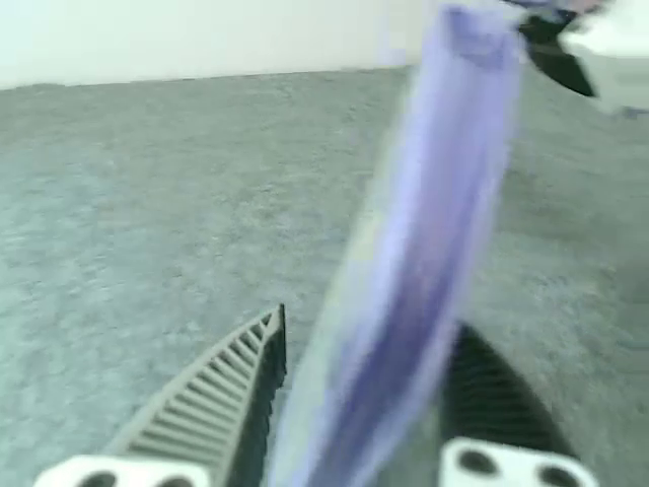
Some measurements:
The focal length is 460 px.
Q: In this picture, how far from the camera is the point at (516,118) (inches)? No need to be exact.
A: 19 inches.
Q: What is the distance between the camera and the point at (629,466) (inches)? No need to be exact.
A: 11 inches.
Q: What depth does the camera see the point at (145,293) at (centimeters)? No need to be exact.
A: 31 centimeters.
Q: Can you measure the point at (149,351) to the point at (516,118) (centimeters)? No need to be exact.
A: 42 centimeters.
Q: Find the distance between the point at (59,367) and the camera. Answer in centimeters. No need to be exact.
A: 27 centimeters.
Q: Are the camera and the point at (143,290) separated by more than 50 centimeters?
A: No.
